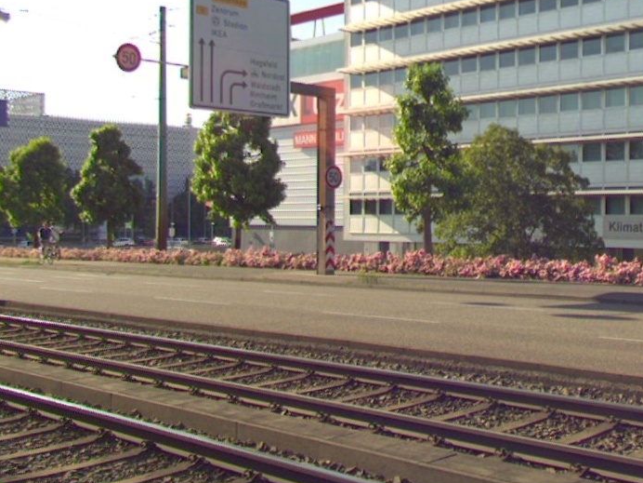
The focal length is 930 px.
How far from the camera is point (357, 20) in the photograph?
250 ft

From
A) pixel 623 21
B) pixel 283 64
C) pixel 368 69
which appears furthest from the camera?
pixel 368 69

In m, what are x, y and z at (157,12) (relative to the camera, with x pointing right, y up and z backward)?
(-7.45, 10.30, -43.92)

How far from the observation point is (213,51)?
86.6ft

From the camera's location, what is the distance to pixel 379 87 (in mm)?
74427

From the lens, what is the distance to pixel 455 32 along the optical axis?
67.6m

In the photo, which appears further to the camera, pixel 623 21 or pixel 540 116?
pixel 540 116

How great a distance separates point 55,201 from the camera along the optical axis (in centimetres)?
5927

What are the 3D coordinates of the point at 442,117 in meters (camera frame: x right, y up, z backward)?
(3.97, 3.93, -30.00)

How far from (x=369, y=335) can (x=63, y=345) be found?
438cm

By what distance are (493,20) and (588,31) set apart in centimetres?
927

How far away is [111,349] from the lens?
13.5 metres

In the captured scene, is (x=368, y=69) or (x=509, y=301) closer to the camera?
(x=509, y=301)

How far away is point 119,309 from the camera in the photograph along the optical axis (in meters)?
19.2

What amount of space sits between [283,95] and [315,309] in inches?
442

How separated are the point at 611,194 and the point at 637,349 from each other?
46.8m

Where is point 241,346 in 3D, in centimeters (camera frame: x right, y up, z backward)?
(-105, -137, -1287)

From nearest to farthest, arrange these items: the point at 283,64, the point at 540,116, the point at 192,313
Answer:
the point at 192,313 < the point at 283,64 < the point at 540,116

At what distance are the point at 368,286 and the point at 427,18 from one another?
158ft

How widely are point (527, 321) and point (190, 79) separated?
45.5 ft

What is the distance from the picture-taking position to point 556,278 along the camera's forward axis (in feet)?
82.0

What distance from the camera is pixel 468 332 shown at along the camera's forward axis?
13.6 metres

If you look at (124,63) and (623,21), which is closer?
(124,63)
